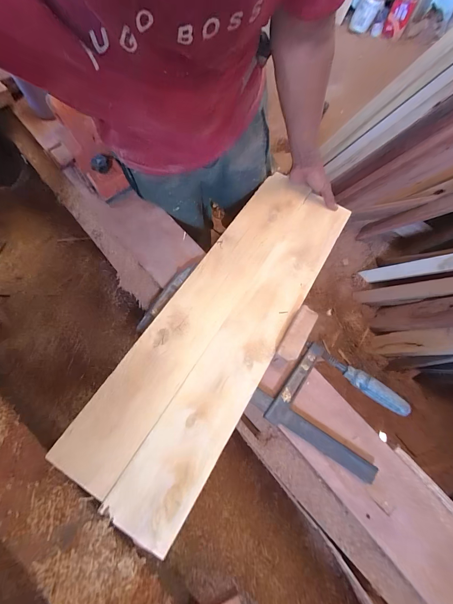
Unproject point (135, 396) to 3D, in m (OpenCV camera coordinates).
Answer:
(-0.147, 0.153, 0.434)

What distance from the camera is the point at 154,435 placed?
16.32 inches

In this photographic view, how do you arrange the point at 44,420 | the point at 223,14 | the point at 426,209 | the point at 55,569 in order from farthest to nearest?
1. the point at 426,209
2. the point at 44,420
3. the point at 55,569
4. the point at 223,14

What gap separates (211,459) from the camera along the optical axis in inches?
15.98

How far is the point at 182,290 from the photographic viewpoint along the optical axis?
519 mm

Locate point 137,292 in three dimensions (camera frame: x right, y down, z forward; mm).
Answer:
(-212, -23, 633)

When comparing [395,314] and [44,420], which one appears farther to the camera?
[395,314]

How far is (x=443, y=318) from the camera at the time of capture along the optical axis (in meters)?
1.02

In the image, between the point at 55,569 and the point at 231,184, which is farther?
the point at 231,184

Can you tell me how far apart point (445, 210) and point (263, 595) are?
5.066ft

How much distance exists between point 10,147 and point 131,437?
146.3 cm

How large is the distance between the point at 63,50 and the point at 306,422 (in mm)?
551

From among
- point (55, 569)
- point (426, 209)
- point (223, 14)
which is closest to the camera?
point (223, 14)

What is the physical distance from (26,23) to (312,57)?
0.40m

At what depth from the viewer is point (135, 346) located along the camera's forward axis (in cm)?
46.5

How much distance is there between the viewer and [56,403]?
67.3 cm

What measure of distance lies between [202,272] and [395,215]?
1.33 meters

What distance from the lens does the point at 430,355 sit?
1009 millimetres

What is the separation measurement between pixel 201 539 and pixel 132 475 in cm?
44.8

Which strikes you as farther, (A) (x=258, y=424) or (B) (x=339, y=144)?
(B) (x=339, y=144)

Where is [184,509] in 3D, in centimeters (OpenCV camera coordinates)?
(-6.0, 29.5, 38.0)

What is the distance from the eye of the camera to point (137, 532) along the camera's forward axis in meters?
0.36

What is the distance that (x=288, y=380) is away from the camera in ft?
1.61
